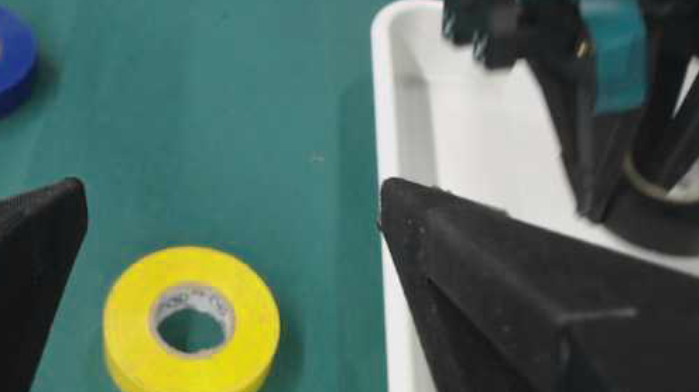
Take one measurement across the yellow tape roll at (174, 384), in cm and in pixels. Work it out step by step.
Real size ≈ 7.1 cm
Edges: (105, 334), (278, 334)
Apparent size = 278 - 105 = 173 px
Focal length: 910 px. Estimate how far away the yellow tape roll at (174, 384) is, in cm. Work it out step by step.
Depth = focal length · real size / apparent size = 910 · 7.1 / 173 = 37.3 cm
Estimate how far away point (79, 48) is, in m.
0.495
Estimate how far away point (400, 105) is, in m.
0.485
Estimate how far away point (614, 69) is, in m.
0.300
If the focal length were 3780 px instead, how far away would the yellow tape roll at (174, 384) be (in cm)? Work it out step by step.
Depth = focal length · real size / apparent size = 3780 · 7.1 / 173 = 155.1 cm
